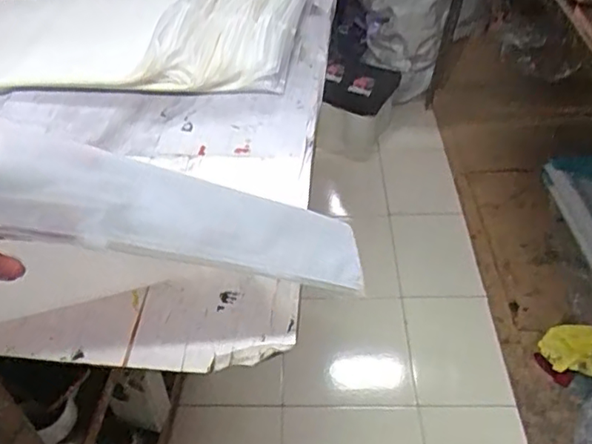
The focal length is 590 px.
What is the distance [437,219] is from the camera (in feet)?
5.224

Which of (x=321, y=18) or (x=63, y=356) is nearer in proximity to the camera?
(x=63, y=356)

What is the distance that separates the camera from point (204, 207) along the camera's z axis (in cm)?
36.6

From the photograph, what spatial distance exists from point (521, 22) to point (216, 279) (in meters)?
1.232

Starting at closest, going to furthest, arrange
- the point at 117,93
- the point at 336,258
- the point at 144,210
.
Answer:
the point at 144,210
the point at 336,258
the point at 117,93

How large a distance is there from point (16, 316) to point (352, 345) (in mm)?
1103

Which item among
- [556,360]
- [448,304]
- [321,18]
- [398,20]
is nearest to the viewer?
[321,18]

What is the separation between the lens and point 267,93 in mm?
726

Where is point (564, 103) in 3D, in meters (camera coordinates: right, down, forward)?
(0.767, -0.340, 1.735)

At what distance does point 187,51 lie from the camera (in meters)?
0.704

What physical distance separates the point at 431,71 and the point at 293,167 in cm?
132.4

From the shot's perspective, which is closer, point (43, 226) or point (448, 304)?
point (43, 226)

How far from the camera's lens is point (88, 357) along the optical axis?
47.9 cm

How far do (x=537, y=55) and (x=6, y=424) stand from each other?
5.031 ft

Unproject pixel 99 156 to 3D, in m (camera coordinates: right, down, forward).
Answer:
(-0.113, -0.038, 0.335)

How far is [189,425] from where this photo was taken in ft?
4.068

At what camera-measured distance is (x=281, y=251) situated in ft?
1.263

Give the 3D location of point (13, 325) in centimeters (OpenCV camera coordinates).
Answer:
(-23.6, 8.6, 48.2)

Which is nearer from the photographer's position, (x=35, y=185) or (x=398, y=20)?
(x=35, y=185)

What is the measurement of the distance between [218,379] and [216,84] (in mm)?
763

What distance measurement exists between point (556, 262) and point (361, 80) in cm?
76.4

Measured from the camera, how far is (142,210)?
335 mm

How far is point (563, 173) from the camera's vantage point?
4.989ft
